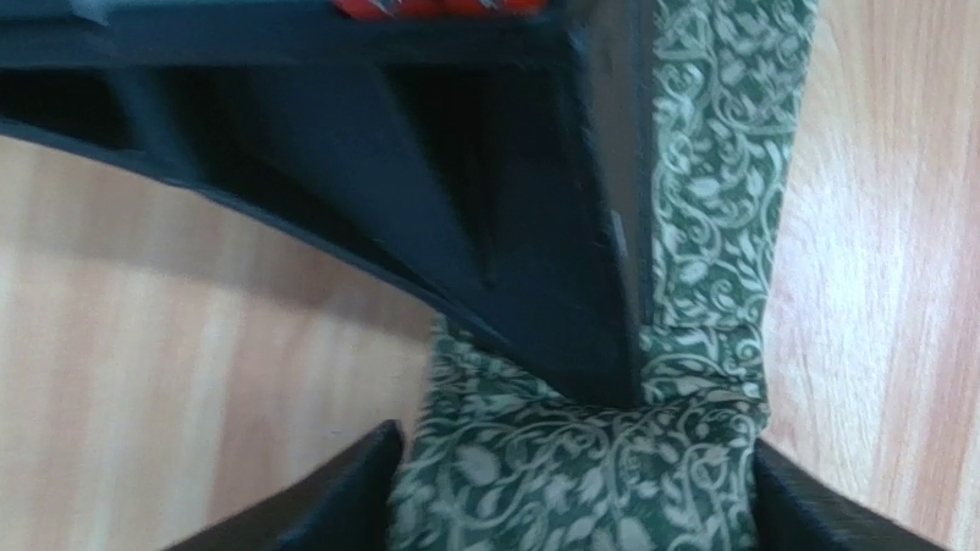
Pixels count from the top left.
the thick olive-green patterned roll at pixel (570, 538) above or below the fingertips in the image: below
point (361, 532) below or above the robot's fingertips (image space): below
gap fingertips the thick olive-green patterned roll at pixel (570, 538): 3 cm
